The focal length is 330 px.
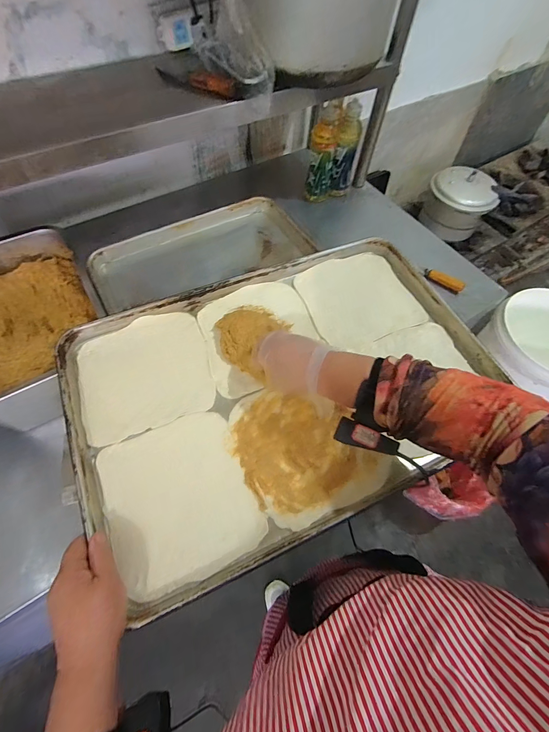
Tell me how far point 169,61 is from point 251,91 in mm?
262

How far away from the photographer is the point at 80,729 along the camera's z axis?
26.8 centimetres

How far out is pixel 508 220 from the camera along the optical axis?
5.368 feet

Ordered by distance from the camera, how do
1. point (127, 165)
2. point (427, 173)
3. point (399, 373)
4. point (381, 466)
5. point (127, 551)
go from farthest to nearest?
point (427, 173) → point (127, 165) → point (381, 466) → point (127, 551) → point (399, 373)

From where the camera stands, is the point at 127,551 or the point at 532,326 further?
the point at 532,326

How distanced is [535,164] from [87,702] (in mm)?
2723

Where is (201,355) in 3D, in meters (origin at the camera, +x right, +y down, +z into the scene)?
(-0.113, -0.017, 0.507)

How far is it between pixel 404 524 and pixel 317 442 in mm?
1097

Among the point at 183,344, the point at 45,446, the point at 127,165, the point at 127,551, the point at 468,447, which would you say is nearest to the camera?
the point at 468,447

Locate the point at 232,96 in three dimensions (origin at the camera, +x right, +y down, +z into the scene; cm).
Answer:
(-8.1, -51.2, 61.9)

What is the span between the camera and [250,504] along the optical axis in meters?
0.410

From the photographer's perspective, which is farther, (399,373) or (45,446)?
(45,446)

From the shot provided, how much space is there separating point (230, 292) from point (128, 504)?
0.355 meters

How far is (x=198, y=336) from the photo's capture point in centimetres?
52.3

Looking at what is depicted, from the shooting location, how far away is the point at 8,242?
0.621 m

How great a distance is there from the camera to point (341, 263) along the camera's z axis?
603 mm

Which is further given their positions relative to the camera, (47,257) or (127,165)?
(127,165)

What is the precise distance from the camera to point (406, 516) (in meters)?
1.298

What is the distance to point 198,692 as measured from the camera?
1041 mm

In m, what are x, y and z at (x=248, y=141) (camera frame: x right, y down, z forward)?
(-0.080, -0.683, 0.992)

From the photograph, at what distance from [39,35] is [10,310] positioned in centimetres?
53.4

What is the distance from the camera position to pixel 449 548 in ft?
4.112

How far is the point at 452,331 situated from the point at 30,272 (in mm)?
803
